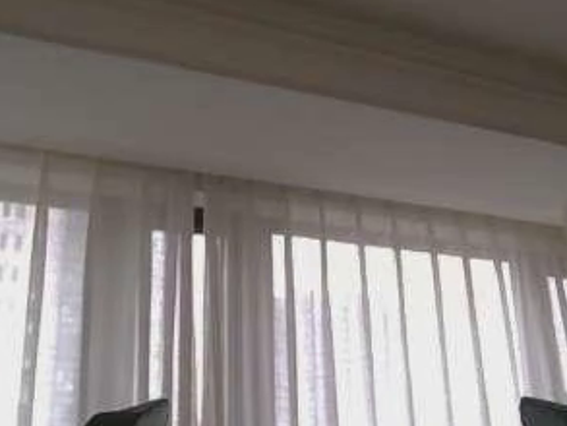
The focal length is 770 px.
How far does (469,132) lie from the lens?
239.3 cm

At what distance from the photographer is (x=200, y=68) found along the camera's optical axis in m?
2.045

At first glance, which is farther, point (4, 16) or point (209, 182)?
point (209, 182)

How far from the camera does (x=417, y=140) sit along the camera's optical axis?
2471 mm

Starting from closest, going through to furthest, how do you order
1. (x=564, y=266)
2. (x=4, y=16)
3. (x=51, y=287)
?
(x=4, y=16)
(x=51, y=287)
(x=564, y=266)

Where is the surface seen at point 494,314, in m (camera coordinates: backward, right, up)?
(-3.272, 0.917, -0.441)

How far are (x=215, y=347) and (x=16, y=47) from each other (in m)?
1.273

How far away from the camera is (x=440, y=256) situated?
3.274 metres

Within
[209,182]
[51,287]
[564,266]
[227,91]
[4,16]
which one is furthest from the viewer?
[564,266]

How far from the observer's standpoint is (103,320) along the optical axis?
260.1 centimetres

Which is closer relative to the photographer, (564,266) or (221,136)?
(221,136)

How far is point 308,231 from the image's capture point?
120.92 inches

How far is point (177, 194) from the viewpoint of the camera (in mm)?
2881

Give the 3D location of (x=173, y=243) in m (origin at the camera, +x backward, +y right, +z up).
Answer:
(-2.813, -0.400, -0.111)

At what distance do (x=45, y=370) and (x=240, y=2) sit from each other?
131.3 centimetres

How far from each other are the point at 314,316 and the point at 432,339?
1.743 feet

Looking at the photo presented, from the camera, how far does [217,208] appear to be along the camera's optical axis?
9.649 feet

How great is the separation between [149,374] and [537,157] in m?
1.510

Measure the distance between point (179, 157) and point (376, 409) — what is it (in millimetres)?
1211

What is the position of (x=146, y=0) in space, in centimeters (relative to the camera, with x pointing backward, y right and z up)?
(-201.4, -35.5, 55.1)

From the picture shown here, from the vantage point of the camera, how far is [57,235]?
8.655 ft

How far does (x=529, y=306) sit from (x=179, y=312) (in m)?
1.607

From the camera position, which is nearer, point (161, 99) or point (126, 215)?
point (161, 99)
